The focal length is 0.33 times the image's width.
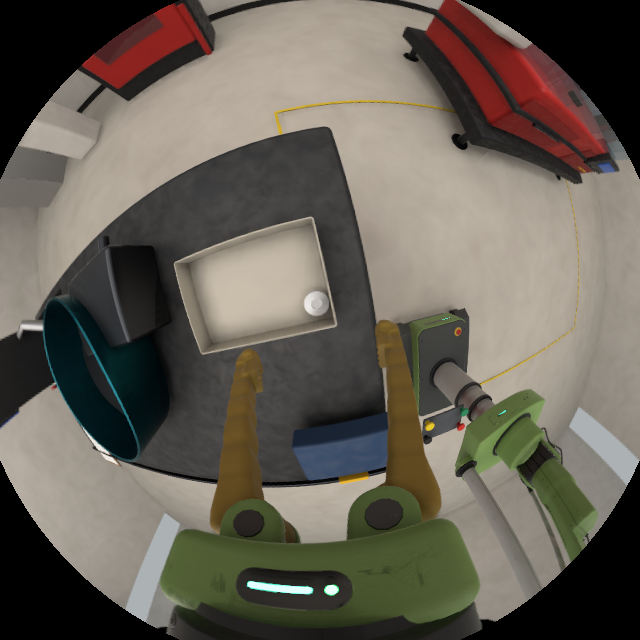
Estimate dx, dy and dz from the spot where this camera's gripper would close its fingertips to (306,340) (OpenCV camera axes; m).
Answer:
(-0.023, 0.016, 0.228)

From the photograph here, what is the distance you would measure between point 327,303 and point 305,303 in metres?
0.039

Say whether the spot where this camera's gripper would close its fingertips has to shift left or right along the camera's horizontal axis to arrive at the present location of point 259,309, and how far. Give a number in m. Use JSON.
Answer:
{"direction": "left", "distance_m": 0.110}

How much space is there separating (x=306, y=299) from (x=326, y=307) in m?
0.038

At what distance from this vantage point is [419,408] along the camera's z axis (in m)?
1.095

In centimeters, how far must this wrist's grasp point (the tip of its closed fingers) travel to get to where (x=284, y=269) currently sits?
22.9

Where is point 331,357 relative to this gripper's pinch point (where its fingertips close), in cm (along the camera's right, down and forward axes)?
(2.5, 5.1, 23.8)

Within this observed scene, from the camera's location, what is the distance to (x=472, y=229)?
1.040m

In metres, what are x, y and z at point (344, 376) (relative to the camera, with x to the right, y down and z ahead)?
(0.051, 0.117, 0.423)

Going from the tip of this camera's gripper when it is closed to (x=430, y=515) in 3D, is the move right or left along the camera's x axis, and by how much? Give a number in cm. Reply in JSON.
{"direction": "right", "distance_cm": 3.0}

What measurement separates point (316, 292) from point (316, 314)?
39mm

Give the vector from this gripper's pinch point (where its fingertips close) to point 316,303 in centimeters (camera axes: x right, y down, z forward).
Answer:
(-0.4, -5.2, 20.1)

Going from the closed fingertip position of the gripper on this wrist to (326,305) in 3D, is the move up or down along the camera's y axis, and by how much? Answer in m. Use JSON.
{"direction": "up", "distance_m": 0.049}

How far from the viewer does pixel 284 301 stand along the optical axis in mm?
377

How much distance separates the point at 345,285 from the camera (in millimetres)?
373

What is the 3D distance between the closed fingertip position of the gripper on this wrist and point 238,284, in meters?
0.261

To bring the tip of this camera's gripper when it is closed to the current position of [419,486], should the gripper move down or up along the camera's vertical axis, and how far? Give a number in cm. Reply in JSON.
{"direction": "down", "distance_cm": 2.1}

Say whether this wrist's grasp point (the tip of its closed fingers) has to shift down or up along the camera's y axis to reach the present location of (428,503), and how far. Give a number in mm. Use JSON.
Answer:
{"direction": "down", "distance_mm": 23}

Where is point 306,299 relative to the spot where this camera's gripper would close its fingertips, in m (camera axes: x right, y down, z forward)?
(-0.021, -0.059, 0.195)

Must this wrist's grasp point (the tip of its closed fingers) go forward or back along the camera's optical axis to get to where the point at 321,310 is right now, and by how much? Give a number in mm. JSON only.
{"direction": "forward", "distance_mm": 199}
